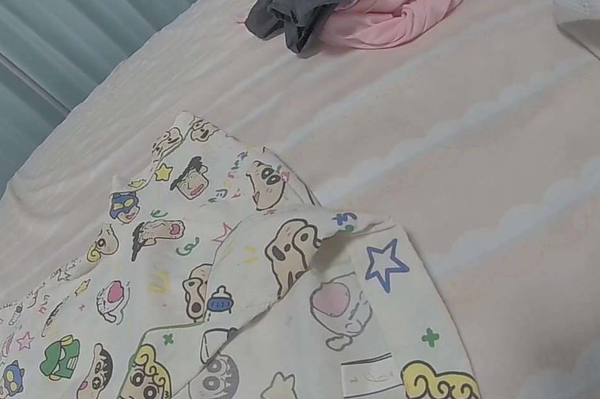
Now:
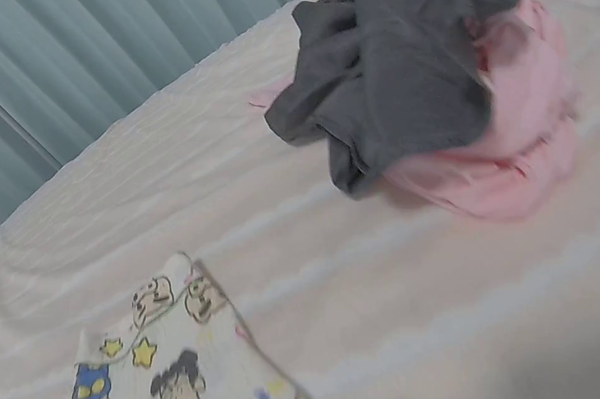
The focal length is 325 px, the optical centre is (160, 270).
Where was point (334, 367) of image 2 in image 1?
[289, 136]
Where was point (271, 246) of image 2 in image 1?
[248, 95]
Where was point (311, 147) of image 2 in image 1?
[277, 37]
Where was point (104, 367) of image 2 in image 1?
[133, 192]
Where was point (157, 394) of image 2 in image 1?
[175, 187]
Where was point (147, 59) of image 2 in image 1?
[146, 4]
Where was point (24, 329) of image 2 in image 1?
[59, 215]
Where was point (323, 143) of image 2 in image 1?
[282, 28]
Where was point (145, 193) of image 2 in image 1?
[154, 98]
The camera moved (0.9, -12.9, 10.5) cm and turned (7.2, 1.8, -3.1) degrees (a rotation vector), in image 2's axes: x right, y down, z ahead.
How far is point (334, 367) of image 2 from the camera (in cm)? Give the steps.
Match in image 1: (289, 136)
Lens distortion: too large to triangulate
Depth: about 16.3 cm
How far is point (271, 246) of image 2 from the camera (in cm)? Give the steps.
Match in image 1: (248, 95)
Lens distortion: too large to triangulate
Depth: about 25.2 cm
